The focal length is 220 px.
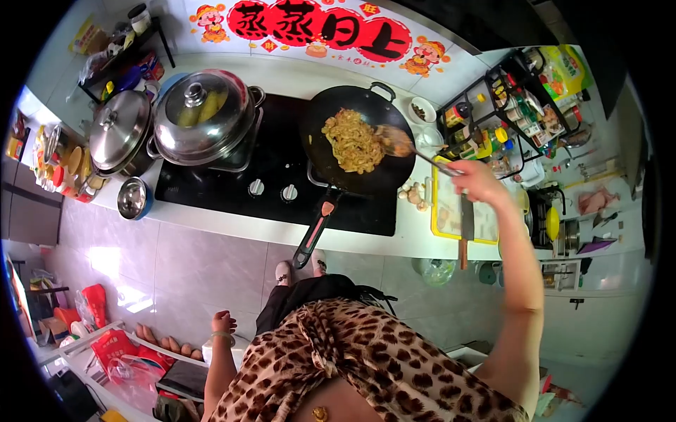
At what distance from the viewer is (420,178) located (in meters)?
0.706

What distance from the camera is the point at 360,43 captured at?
516mm

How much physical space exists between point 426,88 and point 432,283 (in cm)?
76.1

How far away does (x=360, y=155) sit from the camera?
57.7 centimetres

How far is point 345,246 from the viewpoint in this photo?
618 mm

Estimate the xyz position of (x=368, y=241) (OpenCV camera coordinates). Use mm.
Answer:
(114, 94, 621)

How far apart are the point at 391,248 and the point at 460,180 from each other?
333mm

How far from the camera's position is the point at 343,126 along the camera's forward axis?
567 mm

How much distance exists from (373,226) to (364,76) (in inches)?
21.02

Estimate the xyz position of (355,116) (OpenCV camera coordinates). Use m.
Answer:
(0.075, -0.263, 0.570)

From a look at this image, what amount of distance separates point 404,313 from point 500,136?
1528 mm

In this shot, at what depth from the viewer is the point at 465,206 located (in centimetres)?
69.3

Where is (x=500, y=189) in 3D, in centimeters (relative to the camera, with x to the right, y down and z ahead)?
(27.5, -3.2, 26.5)

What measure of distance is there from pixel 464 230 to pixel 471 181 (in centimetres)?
46.0

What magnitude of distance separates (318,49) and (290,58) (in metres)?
0.113

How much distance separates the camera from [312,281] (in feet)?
1.636

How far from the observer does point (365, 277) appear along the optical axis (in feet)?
4.907

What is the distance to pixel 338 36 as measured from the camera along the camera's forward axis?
499 millimetres
